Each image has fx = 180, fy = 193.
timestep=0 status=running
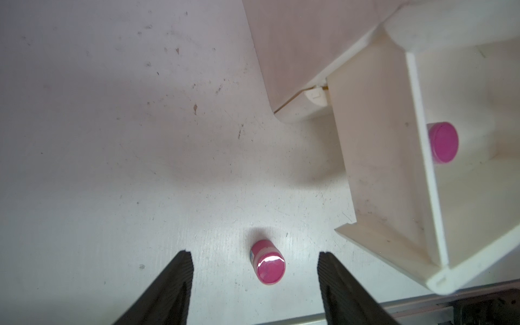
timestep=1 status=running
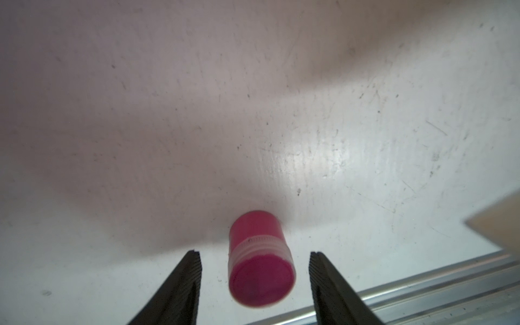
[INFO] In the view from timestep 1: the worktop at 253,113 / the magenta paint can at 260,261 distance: 7 cm.
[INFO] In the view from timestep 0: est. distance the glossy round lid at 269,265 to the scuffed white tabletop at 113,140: 20 cm.
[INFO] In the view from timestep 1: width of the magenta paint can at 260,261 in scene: 3 cm.
